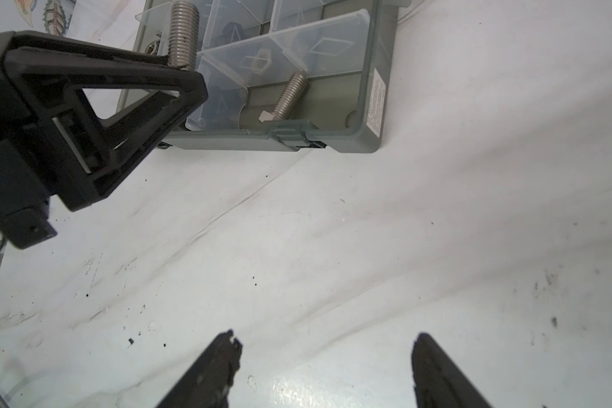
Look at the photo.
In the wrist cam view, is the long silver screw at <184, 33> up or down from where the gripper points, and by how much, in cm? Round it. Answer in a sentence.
In the end effector's frame, the long silver screw at <184, 33>'s up/down displacement from the approach line is 8 cm up.
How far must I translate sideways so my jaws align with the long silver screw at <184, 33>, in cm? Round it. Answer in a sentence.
Lining my fingers up with the long silver screw at <184, 33> takes a sideways move of 8 cm left.
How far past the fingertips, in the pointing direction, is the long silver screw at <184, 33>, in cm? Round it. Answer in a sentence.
The axial distance from the jaws to the long silver screw at <184, 33> is 13 cm.
